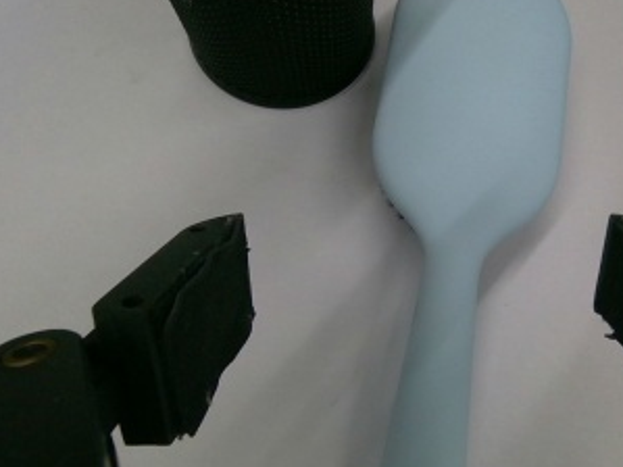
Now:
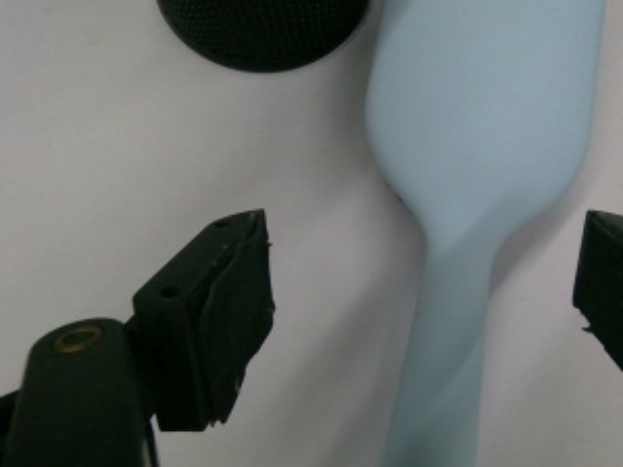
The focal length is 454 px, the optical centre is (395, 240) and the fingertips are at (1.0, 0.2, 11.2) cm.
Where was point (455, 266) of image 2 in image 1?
[445, 268]
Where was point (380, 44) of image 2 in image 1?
[388, 77]
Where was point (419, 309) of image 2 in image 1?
[416, 307]
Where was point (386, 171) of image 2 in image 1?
[389, 191]
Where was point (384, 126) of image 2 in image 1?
[386, 145]
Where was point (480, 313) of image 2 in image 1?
[469, 314]
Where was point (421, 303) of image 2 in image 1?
[418, 301]
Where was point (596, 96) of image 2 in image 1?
[567, 131]
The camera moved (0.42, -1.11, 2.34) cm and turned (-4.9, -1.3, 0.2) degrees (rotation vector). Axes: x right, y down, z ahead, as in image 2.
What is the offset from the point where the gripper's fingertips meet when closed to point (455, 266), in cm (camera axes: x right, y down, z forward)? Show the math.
In image 1: (445, 268)
Lens distortion: small
Without the rotation = (445, 268) rotated by (4.9, 1.3, -0.2) degrees = (455, 229)
Parallax in y = 229 - 266 = -37 px
Pixels from centre = 229 - 240 = -11 px
Depth = (focal length × move down - pixels from centre × move ahead) / parallax = (454 × (-1.11) - (-11) × 2.34) / (-37) = (-503.94 - (-25.74)) / (-37) = -478.2 / (-37) = 12.9 cm
Right of the camera = (x - centre x) × depth / focal length = (455 - 395) × 12.9 / 454 = 1.7 cm
Down from the camera = (y - centre y) × depth / focal length = (266 - 240) × 12.9 / 454 = 0.7 cm
Offset = (right, down, depth) - fingertips = (1.7, 0.7, 12.9) - (1.0, 0.2, 11.2) = (0.7, 0.5, 1.7) cm
If I closed now, would that point be between the fingertips? maybe
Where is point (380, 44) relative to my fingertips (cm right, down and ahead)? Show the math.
In image 1: (388, 77)
Lens distortion: small, but the parallax is too slight for a reliable depth
Depth ≈ 13.8 cm
Right of the camera = (x - centre x) × depth / focal length = (380 - 395) × 13.8 / 454 = -0.5 cm
Down from the camera = (y - centre y) × depth / focal length = (44 - 240) × 13.8 / 454 = -6.0 cm
Offset = (right, down, depth) - fingertips = (-0.5, -6.0, 13.8) - (1.0, 0.2, 11.2) = (-1.5, -6.2, 2.6) cm
If I closed now, would that point be between the fingertips? no
